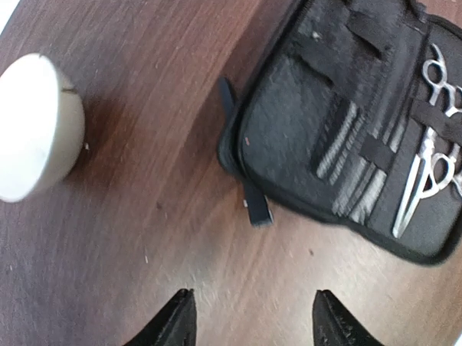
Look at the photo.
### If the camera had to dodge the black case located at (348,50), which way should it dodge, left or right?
Left.

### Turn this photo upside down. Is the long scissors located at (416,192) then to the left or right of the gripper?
Left.

